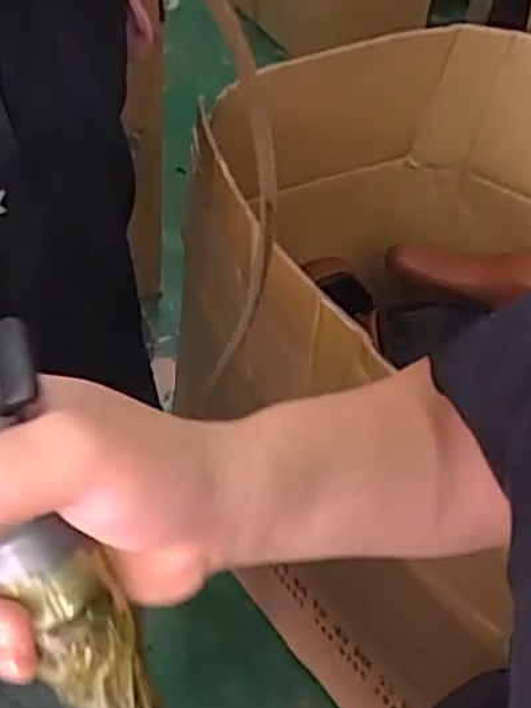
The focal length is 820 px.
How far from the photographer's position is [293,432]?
0.325 m

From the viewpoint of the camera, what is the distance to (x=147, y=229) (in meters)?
1.761

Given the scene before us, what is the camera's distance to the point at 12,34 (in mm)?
630

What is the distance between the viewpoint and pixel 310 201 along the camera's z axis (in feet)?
3.998

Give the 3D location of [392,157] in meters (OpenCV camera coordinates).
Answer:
(0.170, -0.268, 1.237)

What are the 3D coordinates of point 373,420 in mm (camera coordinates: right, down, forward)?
(44, 30, 354)

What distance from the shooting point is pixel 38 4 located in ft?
2.080

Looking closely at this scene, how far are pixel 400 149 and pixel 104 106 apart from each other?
586 millimetres

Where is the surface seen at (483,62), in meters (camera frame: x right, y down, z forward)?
(0.267, -0.360, 1.152)

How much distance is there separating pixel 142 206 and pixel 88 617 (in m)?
1.502

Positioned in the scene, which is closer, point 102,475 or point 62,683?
point 102,475

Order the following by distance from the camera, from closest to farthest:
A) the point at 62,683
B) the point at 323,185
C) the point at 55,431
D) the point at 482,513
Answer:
the point at 55,431
the point at 62,683
the point at 482,513
the point at 323,185

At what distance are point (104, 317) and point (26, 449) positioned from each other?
0.634m

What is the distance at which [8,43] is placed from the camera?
24.84 inches

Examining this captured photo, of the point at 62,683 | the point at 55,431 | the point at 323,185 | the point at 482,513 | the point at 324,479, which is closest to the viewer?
the point at 55,431

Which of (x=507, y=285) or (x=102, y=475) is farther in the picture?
(x=507, y=285)

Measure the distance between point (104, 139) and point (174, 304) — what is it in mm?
1157

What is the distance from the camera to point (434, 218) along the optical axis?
50.47 inches

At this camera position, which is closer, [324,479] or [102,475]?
[102,475]

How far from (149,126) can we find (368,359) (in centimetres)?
110.0

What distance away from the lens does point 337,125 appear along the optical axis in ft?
3.777

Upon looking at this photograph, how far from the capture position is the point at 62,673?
0.266m

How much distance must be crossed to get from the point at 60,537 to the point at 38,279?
0.561m
